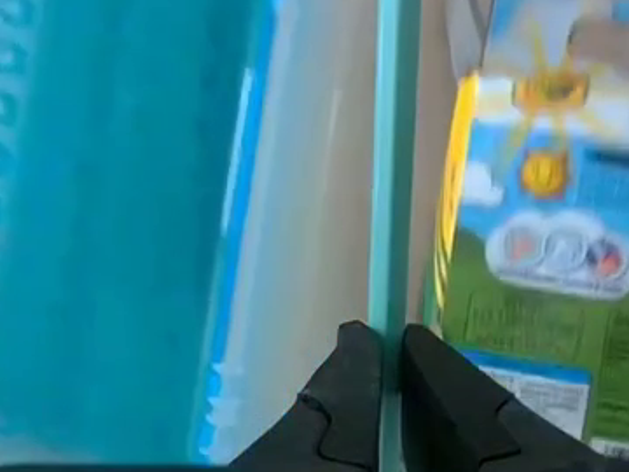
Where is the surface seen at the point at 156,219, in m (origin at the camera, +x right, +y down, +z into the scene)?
(-0.053, -0.005, 0.195)

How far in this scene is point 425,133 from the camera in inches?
7.12

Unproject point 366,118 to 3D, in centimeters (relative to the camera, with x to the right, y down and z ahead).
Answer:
(1.7, -3.9, 18.7)

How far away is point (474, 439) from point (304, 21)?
16.4 cm

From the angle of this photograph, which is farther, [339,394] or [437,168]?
[437,168]

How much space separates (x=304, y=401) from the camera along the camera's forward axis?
0.072 m

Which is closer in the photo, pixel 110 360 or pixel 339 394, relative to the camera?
pixel 339 394

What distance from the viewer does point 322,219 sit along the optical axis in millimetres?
188

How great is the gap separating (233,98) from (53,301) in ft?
0.303

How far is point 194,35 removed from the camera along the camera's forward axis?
0.198 metres

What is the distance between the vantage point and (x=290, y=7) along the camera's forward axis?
194 mm

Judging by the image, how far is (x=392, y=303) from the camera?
9.9cm

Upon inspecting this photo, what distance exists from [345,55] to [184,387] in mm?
123

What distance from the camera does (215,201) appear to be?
7.63 inches

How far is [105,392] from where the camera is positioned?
0.191 metres

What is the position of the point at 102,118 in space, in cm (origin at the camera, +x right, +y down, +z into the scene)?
(-7.3, -4.0, 20.0)

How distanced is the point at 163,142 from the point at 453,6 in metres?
0.106

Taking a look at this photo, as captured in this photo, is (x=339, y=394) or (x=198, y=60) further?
(x=198, y=60)

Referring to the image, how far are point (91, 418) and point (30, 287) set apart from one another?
0.049m

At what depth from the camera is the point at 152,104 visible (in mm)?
198

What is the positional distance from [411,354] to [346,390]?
1.8cm
